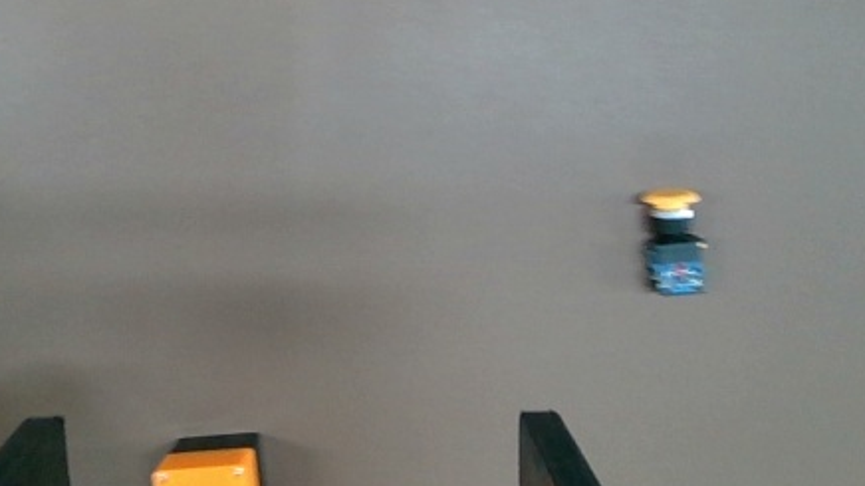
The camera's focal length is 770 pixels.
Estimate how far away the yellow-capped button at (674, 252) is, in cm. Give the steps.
Physical size ≈ 7.9 cm
Opposite edges: (670, 191), (677, 294)
Size in pixels = √((677 − 670)² + (294 − 191)²) = 103 px
Distance = focal length × physical size ÷ size in pixels = 770 × 7.9 ÷ 103 = 59.1 cm
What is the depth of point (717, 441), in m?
0.611
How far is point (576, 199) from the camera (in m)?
0.612
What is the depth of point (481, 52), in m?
0.613
